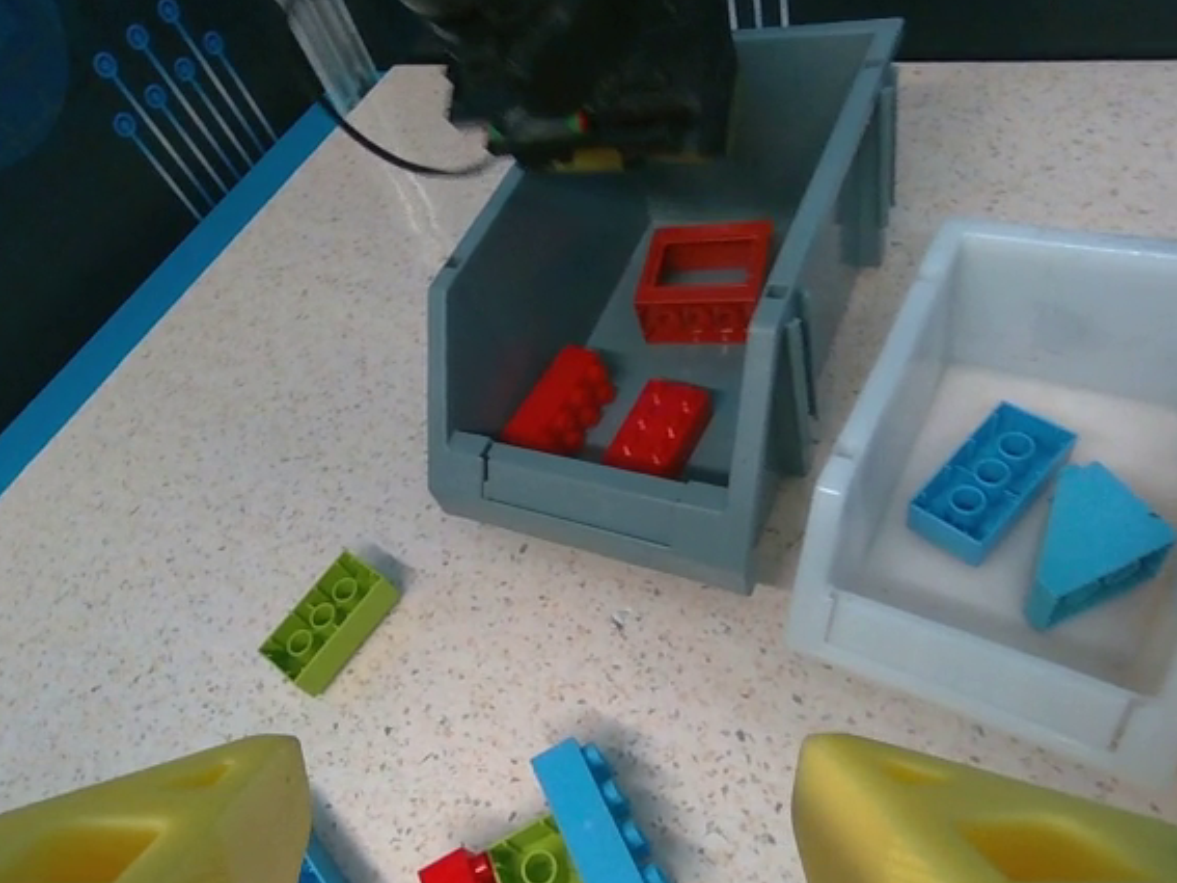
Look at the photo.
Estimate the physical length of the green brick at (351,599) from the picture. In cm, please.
6.4 cm
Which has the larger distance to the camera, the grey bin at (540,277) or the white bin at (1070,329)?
the grey bin
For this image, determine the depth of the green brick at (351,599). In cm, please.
38.9 cm
